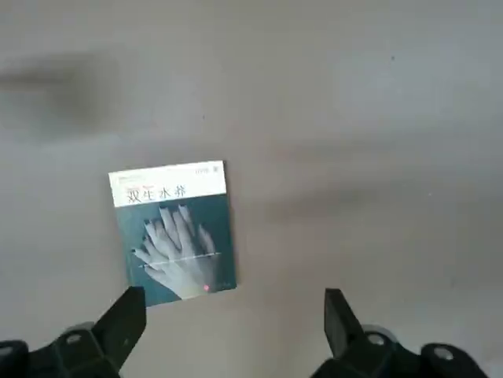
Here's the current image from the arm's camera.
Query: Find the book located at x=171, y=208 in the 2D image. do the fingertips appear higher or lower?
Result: lower
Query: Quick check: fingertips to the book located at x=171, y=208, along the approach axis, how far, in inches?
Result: 11.9
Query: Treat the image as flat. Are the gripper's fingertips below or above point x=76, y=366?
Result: above
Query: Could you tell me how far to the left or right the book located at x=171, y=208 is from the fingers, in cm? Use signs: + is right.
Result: -11.9
